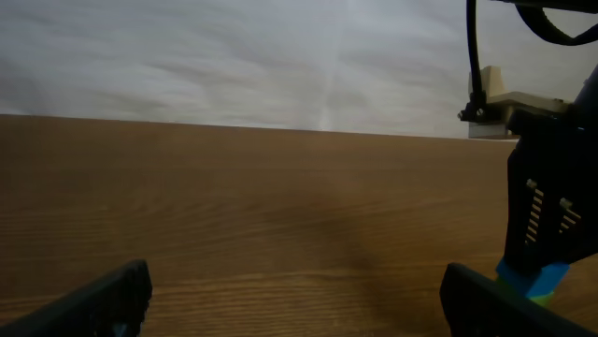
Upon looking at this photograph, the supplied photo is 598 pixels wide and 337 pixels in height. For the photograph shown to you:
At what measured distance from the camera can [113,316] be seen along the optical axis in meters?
0.083

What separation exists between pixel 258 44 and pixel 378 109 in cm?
31.2

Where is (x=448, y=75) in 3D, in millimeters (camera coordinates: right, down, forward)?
(357, -215, 691)

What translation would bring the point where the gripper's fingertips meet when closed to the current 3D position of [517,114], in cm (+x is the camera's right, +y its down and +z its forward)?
(14.8, -7.2, 10.2)

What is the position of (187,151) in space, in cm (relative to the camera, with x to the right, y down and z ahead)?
(-18.0, -3.1, 51.9)

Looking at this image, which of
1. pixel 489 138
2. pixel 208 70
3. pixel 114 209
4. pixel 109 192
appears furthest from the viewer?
pixel 208 70

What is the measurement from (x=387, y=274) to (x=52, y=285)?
0.337m

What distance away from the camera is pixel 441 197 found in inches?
20.62

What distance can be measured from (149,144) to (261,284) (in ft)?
1.103

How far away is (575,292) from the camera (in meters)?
0.374

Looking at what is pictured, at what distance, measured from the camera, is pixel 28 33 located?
18.38 inches

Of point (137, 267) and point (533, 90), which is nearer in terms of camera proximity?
point (137, 267)

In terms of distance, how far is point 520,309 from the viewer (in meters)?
0.066

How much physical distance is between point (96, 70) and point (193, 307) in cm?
45.6

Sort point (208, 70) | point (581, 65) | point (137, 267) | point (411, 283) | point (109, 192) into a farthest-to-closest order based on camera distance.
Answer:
1. point (581, 65)
2. point (208, 70)
3. point (109, 192)
4. point (411, 283)
5. point (137, 267)

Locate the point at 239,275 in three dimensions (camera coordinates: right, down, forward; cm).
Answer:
(-5.5, 11.1, 31.6)

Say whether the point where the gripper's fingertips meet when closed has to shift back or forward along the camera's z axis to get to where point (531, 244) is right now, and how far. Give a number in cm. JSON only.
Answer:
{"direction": "forward", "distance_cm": 10.9}

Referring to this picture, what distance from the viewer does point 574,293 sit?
372mm

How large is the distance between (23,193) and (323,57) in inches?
20.59

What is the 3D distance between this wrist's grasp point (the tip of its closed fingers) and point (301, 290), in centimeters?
23.3

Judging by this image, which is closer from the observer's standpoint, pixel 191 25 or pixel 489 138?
pixel 489 138

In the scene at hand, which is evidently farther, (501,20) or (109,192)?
(501,20)

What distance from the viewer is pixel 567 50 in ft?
2.380

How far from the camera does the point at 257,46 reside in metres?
0.564

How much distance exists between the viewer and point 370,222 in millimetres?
429

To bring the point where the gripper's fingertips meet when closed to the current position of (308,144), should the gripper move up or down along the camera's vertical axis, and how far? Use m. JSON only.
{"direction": "up", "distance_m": 0.086}

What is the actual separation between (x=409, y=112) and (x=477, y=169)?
196 mm
